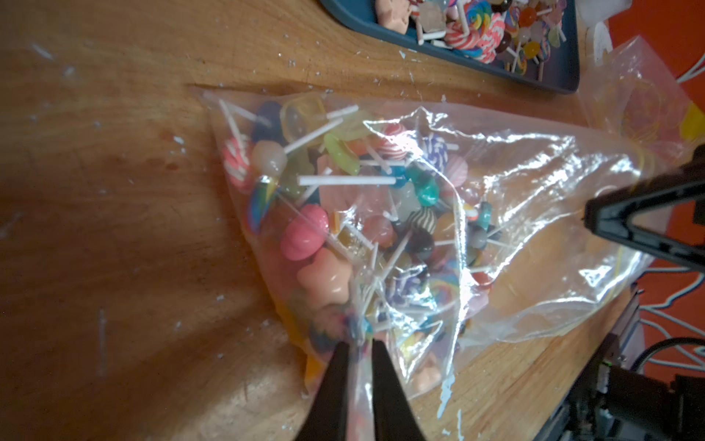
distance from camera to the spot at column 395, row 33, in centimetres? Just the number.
15
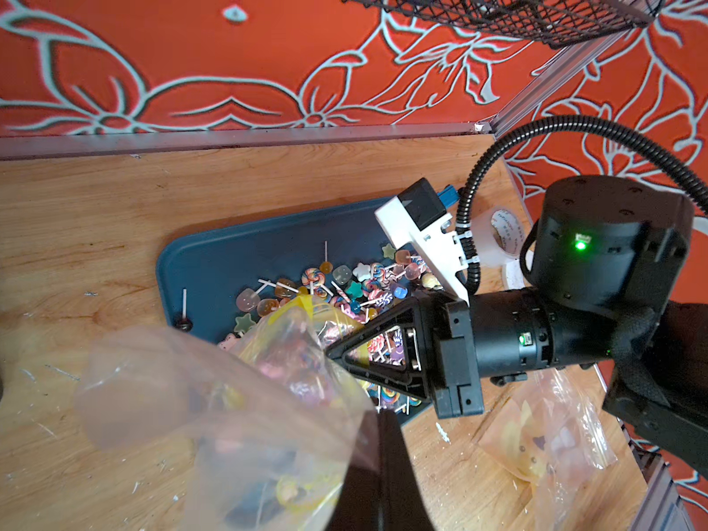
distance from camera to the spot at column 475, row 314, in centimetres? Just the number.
20
